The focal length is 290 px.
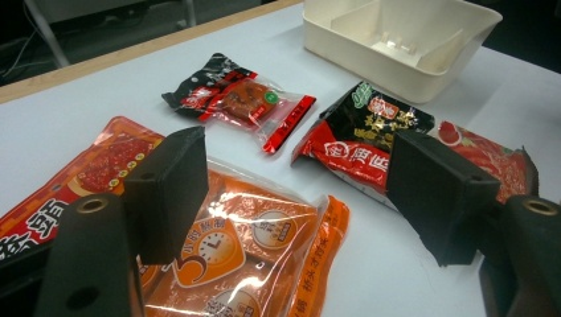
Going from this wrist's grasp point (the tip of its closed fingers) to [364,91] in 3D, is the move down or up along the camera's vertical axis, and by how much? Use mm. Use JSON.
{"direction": "up", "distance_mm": 76}

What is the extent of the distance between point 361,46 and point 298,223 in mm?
262

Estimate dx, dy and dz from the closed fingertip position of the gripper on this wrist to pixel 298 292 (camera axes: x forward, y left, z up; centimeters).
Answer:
(9.2, -0.8, -9.8)

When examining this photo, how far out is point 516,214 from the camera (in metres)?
0.065

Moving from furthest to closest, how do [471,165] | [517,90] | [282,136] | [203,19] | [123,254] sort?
[203,19]
[517,90]
[282,136]
[471,165]
[123,254]

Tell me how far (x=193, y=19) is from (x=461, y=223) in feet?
6.575

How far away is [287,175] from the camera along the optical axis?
285 millimetres

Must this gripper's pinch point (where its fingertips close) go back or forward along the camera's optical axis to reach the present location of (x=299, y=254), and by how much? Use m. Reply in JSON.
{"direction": "forward", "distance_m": 0.108}

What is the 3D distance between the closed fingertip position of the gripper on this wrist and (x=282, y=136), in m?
0.206

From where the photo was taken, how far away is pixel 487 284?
0.225 feet

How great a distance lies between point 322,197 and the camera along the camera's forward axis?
0.264 metres

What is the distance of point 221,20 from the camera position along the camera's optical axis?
542mm

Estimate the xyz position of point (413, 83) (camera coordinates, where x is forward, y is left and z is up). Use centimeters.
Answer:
(35.2, -16.4, 9.2)

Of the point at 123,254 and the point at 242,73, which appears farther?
the point at 242,73

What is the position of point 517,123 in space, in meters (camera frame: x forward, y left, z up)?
(0.362, -0.302, 0.045)

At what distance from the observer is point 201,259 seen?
20.3cm

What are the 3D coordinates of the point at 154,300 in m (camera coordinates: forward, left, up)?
(0.184, 0.082, -0.092)

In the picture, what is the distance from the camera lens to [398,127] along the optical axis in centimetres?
31.9

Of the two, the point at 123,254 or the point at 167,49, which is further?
the point at 167,49

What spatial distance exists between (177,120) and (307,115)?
15.2cm

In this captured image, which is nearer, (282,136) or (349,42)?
(282,136)

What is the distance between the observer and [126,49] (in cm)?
45.9

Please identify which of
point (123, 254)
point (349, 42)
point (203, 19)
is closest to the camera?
point (123, 254)

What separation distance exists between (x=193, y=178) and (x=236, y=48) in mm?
403

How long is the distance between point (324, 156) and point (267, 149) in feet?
0.196

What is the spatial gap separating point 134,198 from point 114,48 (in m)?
1.986

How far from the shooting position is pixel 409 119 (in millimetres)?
323
